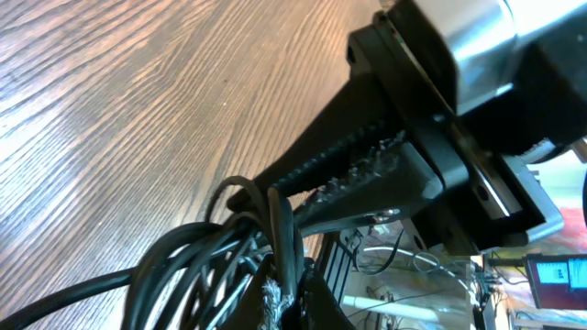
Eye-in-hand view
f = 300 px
Which is the more faraway one, point (349, 16) or point (460, 173)? Answer: Point (349, 16)
Where along the depth axis is point (200, 126), counting from the camera? Report lengths in inches. Answer: 11.1 inches
So is point (524, 208) further from the camera than 3 inches, would you say? Answer: Yes
Find the depth of point (456, 185). Report lengths in inches. Answer: 4.0 inches
Need depth of point (219, 26) from the camera. Report lengths in inches. Answer: 12.3 inches
Could you estimate how far point (71, 26) is from the camera? Report lengths in inches. Answer: 8.2 inches
how far point (460, 173) from point (349, 16)
Report lengths in inches. Answer: 21.1 inches
